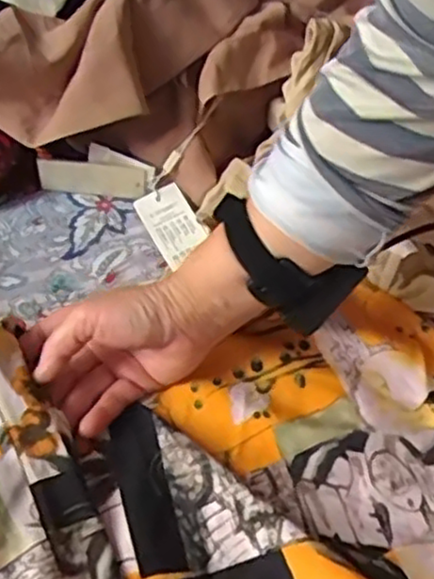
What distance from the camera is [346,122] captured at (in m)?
0.38

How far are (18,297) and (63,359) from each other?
0.09 metres

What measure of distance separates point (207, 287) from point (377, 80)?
166 millimetres

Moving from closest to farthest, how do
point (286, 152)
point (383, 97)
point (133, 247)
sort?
1. point (383, 97)
2. point (286, 152)
3. point (133, 247)

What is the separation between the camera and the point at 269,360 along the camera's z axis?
1.680 feet

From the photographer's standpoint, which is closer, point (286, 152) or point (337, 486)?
point (286, 152)

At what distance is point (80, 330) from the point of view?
1.530 ft

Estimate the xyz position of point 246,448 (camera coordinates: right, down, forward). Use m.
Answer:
(0.020, 0.105, 0.481)

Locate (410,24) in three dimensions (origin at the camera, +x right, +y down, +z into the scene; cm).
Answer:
(9.4, -12.8, 33.0)

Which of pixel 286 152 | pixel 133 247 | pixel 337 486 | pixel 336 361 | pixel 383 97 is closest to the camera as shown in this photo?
pixel 383 97

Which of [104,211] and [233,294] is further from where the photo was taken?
[104,211]

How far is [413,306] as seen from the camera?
1.764 feet

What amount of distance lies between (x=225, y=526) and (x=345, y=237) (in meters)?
0.19

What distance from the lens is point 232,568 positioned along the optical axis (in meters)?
0.43

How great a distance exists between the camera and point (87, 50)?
0.51 metres

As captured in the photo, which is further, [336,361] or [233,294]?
[336,361]

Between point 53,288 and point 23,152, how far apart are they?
11.5cm

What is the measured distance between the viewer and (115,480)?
0.46 meters

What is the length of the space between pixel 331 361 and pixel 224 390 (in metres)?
0.08

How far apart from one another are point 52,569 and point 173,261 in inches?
9.53

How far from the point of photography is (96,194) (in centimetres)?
60.2

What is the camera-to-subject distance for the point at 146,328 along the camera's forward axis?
1.506 feet

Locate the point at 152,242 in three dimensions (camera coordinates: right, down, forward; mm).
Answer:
(-52, -39, 575)
